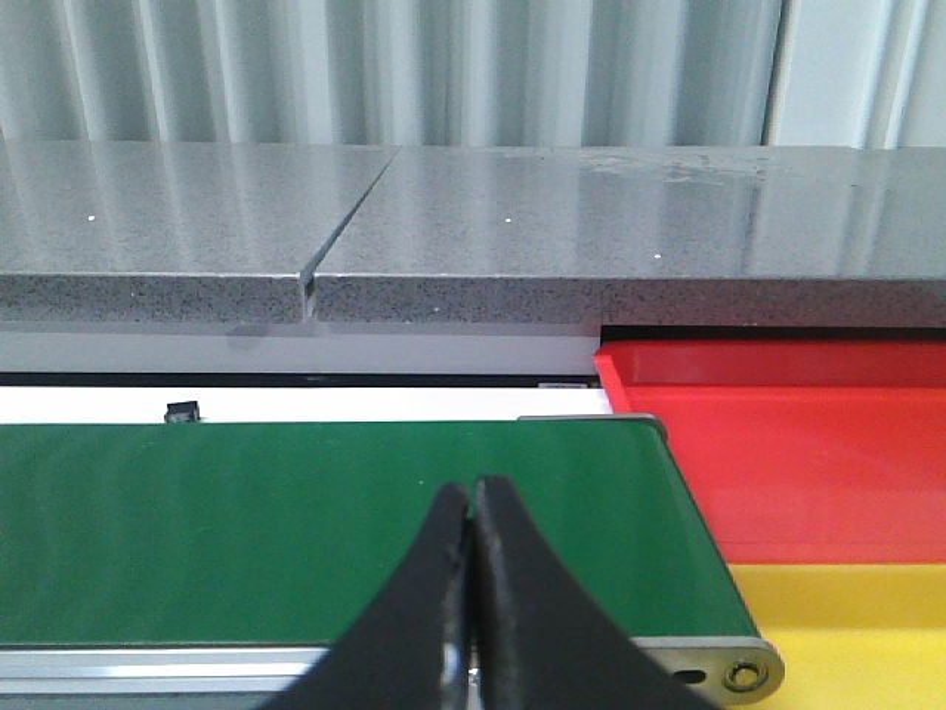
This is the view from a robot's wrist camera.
To get the tool pointing straight at the yellow plastic tray at column 859, row 629, which way do I go and by how much?
[1] 17.7 cm right and 17.5 cm up
[2] 17.7 cm left and 17.5 cm up
[3] 17.7 cm right and 17.5 cm down
[4] 17.7 cm left and 17.5 cm down

3

Left or right of the gripper: the red plastic tray at column 809, row 444?
[1] right
[2] left

1

How far forward of the tool tip is the red plastic tray at column 809, row 444, along the tool axis?
[1] 33.9 cm
[2] 71.1 cm
[3] 7.7 cm
[4] 16.1 cm

1

depth from camera for the yellow plastic tray at column 859, row 629
[1] 34.0 cm
[2] 19.4 cm

1

